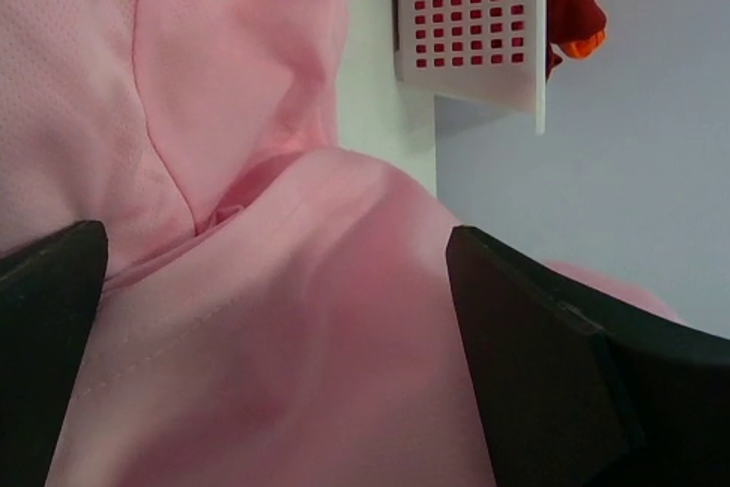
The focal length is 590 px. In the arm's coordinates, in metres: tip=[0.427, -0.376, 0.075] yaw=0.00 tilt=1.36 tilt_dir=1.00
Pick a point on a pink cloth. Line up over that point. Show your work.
Pink cloth: pixel (140, 2)
Where the gripper would land: (186, 235)
Offset right in the picture ≈ -0.017 m
Offset up in the picture ≈ 0.060 m
Picture right, in the arm's axes = (cos(yaw), sin(yaw)) = (cos(0.00), sin(0.00)) = (1.000, 0.000)
Picture up, in the arm's axes = (-sin(yaw), cos(yaw)) = (0.000, 1.000)
Move = offset right × picture right + offset up × picture up = -0.017 × (1.000, 0.000) + 0.060 × (0.000, 1.000) = (-0.017, 0.060) m
New position = tip + move = (0.427, -0.376) + (-0.017, 0.060) = (0.410, -0.316) m
Length of the move = √((-0.017)² + 0.060²) = 0.062 m
Lined up before the move (within 0.02 m)? 0.062 ≥ 0.02, so no
